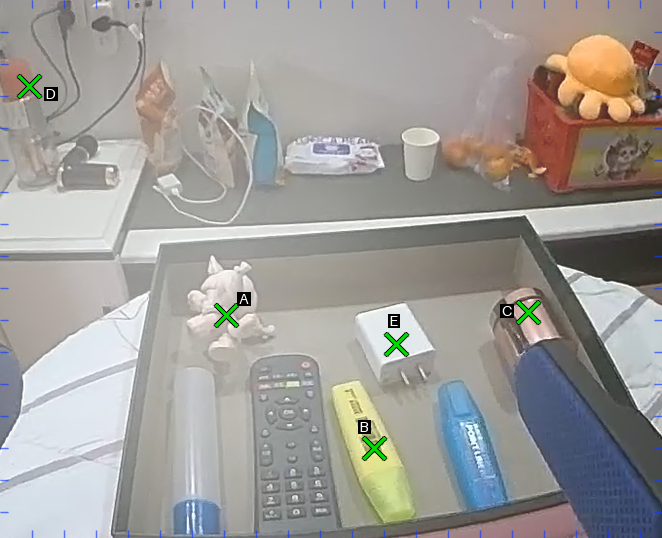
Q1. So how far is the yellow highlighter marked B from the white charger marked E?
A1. 8 cm.

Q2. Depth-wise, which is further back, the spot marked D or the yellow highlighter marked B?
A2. The spot marked D.

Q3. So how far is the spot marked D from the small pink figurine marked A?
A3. 85 cm.

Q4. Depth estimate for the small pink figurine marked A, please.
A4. 39 cm.

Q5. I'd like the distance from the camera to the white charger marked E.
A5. 39 cm.

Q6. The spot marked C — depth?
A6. 38 cm.

